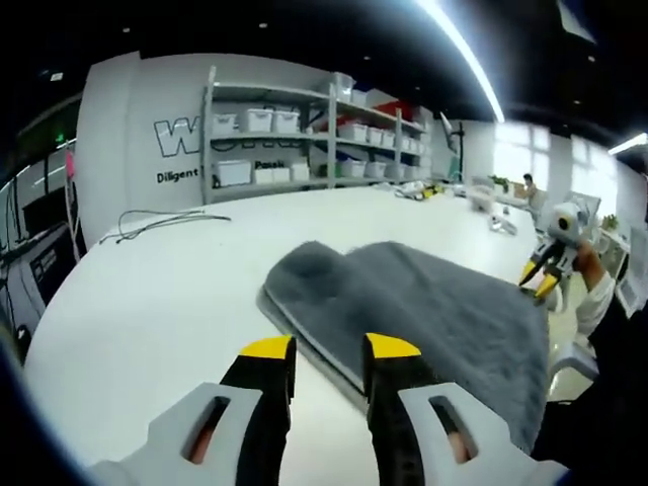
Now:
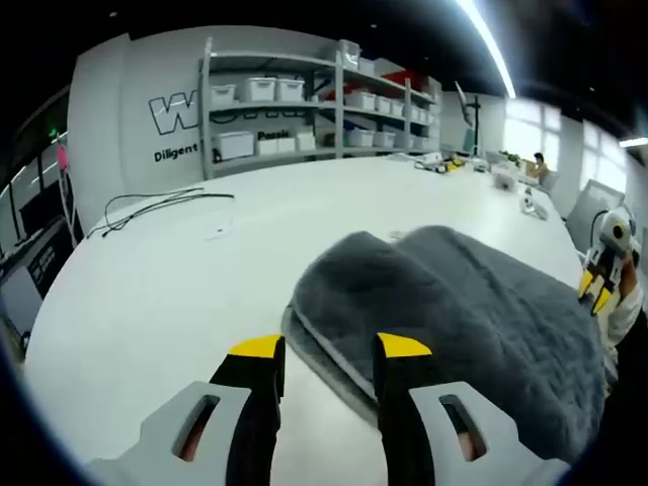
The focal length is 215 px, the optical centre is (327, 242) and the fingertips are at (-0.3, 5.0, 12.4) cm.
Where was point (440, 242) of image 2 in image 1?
[384, 252]
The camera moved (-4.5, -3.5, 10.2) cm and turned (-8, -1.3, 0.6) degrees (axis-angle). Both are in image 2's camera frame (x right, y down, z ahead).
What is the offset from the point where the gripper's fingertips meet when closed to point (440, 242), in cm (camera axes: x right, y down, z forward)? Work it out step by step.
Match in image 1: (384, 252)
Lens distortion: too large to triangulate
Depth ≈ 27.8 cm
Right of the camera ≈ 16.2 cm
Down from the camera ≈ -0.1 cm
Offset = (right, down, depth) − fingertips = (16.2, -0.1, 27.8) − (-0.3, 5.0, 12.4) = (16.5, -5.1, 15.4) cm
Between the fingers? no
